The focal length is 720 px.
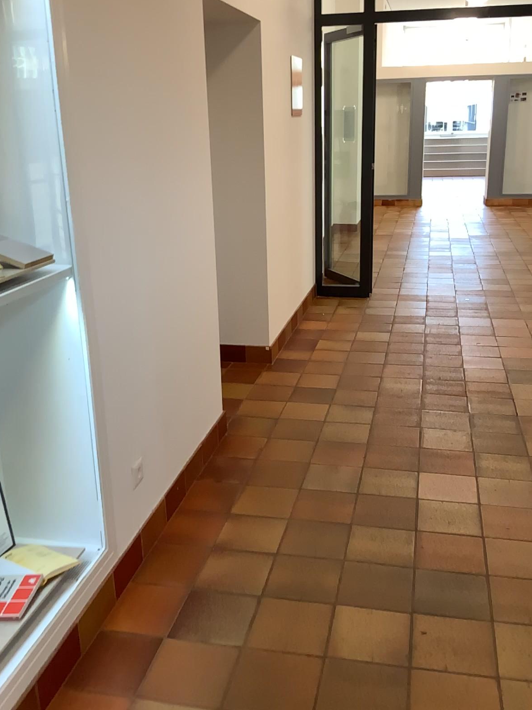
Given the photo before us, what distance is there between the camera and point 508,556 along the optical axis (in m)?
2.64

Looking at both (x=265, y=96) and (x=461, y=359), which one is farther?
(x=461, y=359)

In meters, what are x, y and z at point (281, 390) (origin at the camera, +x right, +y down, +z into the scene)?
(0.10, 0.21, 4.30)

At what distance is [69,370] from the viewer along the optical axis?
229 cm

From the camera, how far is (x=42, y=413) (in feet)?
7.87

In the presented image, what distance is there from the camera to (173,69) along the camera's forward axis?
2812 mm

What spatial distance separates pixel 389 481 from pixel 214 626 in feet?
3.81

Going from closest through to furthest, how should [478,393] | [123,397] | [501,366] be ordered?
1. [123,397]
2. [478,393]
3. [501,366]

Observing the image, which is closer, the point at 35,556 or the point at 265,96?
the point at 35,556

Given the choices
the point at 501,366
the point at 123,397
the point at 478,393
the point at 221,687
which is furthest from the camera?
the point at 501,366

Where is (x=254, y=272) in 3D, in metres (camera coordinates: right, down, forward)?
(-0.07, -0.53, 4.62)

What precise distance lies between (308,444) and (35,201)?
1.94 meters

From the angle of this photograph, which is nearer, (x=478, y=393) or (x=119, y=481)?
(x=119, y=481)

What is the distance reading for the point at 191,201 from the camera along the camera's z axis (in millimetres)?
3141

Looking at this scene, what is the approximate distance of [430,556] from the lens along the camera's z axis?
267cm

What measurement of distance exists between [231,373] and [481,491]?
1.93 meters

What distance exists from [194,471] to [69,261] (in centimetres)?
145

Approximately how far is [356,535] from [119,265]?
1.37 m

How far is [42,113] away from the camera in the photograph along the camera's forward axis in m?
2.08

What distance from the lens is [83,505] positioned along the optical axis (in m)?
2.43

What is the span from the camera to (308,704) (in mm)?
2029

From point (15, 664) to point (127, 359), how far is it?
1.03 metres

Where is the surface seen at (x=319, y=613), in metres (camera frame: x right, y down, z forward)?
(0.18, 0.85, 2.40)
